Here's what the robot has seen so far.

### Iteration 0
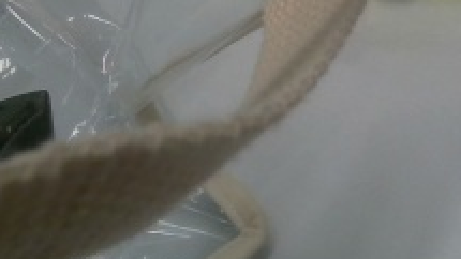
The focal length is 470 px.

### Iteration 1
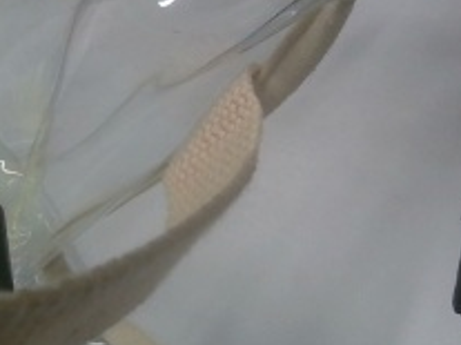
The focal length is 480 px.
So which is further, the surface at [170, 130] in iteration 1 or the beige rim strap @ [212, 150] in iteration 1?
Farther: the surface at [170, 130] in iteration 1
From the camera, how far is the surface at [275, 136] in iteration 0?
0.198 metres or so.
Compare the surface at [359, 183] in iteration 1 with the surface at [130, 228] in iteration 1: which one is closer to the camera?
I'd say the surface at [130, 228] in iteration 1.
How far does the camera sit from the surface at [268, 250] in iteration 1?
Around 0.215 metres.
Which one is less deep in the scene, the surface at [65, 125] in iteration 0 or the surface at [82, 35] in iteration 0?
Pretty sure it's the surface at [65, 125] in iteration 0.
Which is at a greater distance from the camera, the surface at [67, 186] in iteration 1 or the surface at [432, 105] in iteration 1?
I'd go with the surface at [432, 105] in iteration 1.
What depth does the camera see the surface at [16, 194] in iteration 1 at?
That's 0.220 metres.
